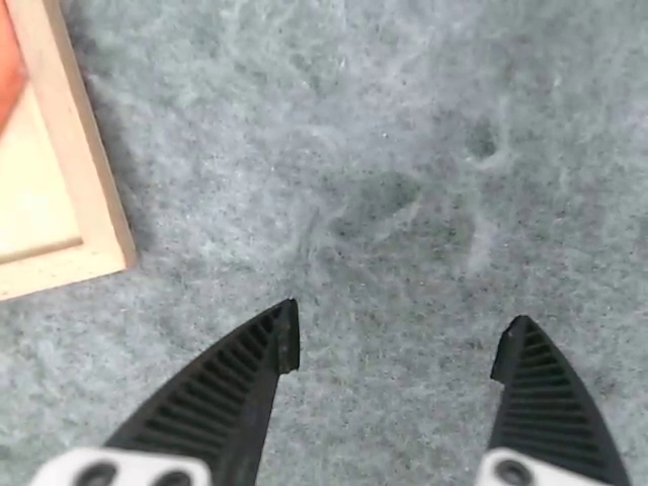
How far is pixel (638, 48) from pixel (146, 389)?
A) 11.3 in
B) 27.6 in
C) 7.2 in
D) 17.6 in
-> C) 7.2 in
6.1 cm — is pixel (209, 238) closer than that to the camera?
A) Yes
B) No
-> B) No
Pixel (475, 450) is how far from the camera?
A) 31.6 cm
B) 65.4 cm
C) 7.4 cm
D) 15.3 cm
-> D) 15.3 cm
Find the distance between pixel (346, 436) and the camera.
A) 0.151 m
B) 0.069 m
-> A) 0.151 m
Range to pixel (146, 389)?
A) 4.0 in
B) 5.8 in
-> B) 5.8 in
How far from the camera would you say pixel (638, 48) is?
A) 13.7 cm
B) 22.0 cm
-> A) 13.7 cm
